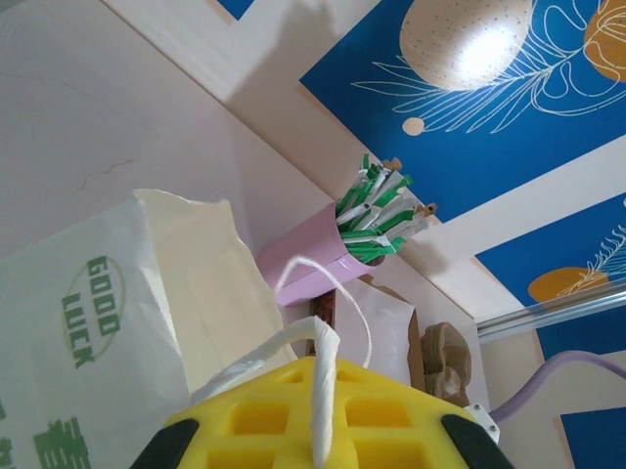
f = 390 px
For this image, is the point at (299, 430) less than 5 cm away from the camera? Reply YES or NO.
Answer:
NO
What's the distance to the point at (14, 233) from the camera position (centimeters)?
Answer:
35.8
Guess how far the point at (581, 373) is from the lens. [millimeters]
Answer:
834
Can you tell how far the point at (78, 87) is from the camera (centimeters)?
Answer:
47.4
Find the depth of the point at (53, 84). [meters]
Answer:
0.451
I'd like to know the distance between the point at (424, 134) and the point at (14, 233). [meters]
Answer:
0.586
